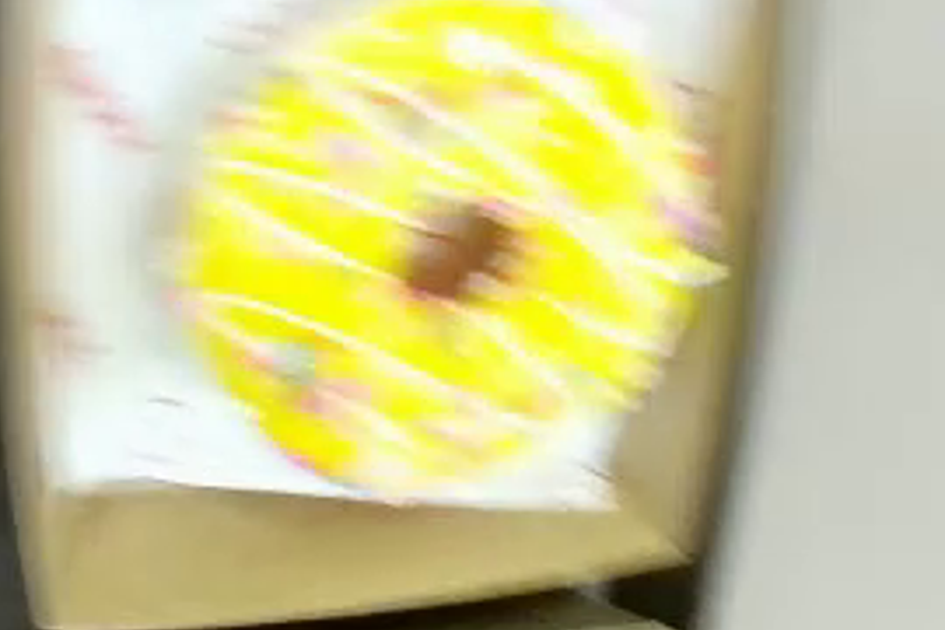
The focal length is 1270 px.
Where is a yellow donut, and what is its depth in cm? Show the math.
Pixel: (442, 264)
Edges: (207, 359), (671, 106)
Size in the image = sqrt((671 - 207)^2 + (359 - 106)^2) = 528 px
Physical size ≈ 9.9 cm
Distance from the camera = focal length * physical size / size in the image = 1270 * 9.9 / 528 = 23.8 cm
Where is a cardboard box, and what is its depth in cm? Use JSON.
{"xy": [124, 561], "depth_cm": 24.7}
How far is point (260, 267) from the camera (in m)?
0.225
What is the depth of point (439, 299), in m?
0.231
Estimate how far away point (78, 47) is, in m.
0.223
